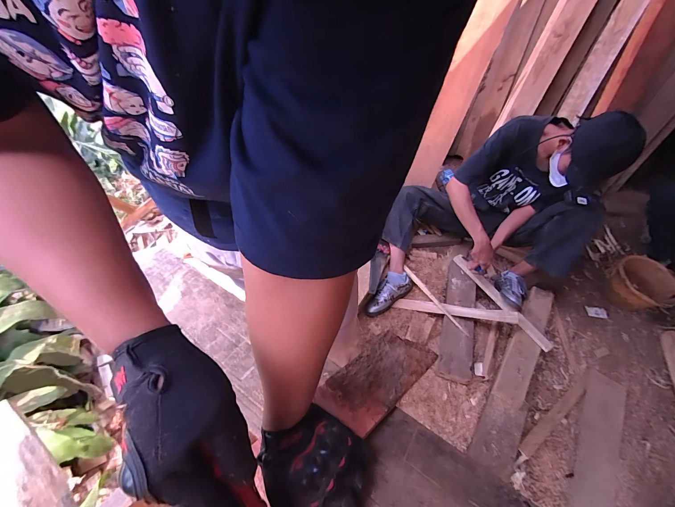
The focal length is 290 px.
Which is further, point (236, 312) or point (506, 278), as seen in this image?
point (506, 278)

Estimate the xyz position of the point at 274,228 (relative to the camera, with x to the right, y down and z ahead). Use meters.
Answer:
(-0.041, -0.016, 0.190)

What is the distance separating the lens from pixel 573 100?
1.375 metres

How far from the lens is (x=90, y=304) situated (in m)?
0.239

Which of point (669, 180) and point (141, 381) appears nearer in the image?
point (141, 381)

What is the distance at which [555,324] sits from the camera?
1.247 metres

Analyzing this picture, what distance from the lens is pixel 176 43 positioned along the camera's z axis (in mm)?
160

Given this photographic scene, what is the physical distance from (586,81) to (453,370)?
1428 millimetres

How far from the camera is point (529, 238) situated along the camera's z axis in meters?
1.226

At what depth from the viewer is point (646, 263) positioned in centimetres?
129.3

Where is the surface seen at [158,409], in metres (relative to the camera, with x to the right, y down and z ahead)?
(-0.131, 0.114, 0.212)

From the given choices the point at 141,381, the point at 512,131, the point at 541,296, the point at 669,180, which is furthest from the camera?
the point at 669,180

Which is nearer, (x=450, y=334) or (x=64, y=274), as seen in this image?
(x=64, y=274)

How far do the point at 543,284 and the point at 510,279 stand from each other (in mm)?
262

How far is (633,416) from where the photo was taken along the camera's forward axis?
1023 mm

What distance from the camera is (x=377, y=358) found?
1.574 ft

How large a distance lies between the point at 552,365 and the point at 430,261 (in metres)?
0.631

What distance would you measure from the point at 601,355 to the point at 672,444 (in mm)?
312

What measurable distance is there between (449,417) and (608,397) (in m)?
0.559

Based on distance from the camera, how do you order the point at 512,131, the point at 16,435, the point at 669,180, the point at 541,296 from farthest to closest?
the point at 669,180
the point at 541,296
the point at 512,131
the point at 16,435

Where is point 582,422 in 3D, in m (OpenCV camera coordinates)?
(0.860, 0.593, 1.017)

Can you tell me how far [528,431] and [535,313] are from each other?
1.491ft

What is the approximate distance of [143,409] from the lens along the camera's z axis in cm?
21.4
